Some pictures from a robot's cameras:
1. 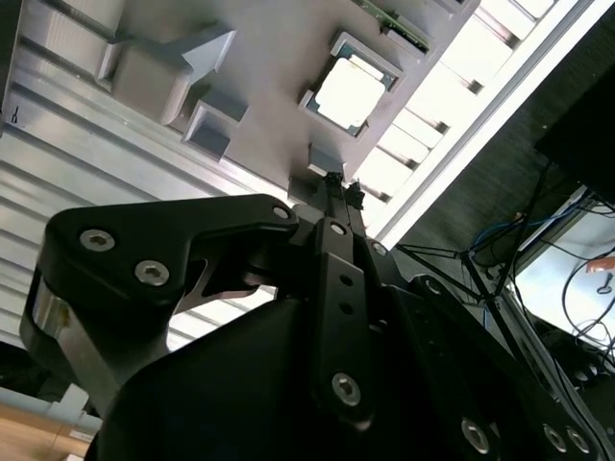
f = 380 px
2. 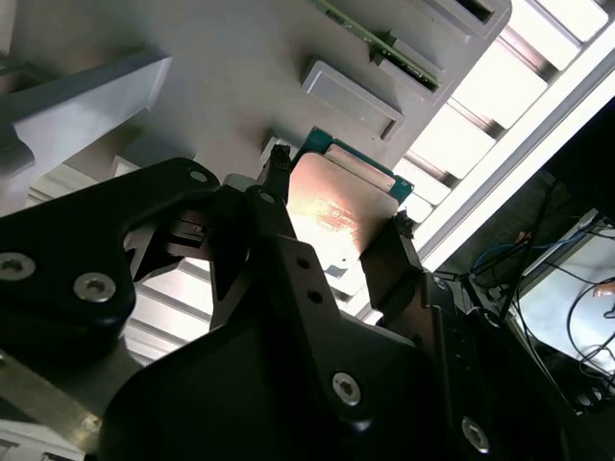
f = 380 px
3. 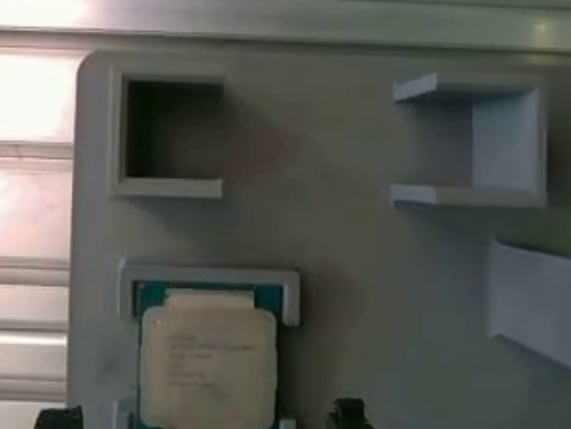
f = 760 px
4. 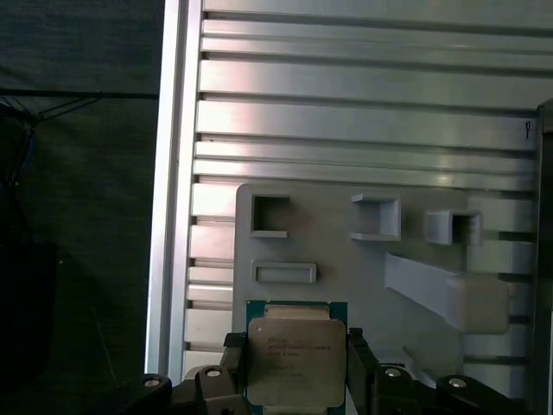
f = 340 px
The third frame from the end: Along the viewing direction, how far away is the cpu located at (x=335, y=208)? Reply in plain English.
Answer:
That's 14.3 cm.
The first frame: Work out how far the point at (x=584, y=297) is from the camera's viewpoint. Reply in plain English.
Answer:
I'd say 137.7 cm.
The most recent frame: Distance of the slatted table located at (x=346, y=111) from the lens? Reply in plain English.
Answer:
Roughly 33.0 cm from the viewpoint.
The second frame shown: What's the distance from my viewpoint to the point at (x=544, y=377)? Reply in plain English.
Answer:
9.4 cm or so.
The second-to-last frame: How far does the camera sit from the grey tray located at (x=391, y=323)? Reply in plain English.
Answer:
Around 26.7 cm.
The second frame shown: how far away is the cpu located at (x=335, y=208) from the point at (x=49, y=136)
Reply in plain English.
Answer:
About 9.9 cm apart.
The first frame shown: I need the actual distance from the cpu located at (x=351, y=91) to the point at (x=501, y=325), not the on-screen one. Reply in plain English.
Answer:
About 101.2 cm apart.
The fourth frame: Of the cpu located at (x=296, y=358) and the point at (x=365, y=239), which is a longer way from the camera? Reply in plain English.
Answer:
Probably the point at (x=365, y=239).
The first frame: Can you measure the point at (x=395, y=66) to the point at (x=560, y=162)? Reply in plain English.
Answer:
Approximately 108.0 cm.
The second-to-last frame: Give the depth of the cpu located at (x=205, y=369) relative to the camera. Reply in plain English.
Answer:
About 24.2 cm from the camera.
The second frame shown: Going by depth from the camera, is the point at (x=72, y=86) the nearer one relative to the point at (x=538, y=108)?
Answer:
yes
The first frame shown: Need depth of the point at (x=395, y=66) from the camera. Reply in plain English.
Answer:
The point at (x=395, y=66) sits about 28.2 cm away.
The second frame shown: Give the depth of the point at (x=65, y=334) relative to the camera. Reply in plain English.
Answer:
It's 5.8 cm away.
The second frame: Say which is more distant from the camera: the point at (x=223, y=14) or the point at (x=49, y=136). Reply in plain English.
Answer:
The point at (x=223, y=14), I'd say.
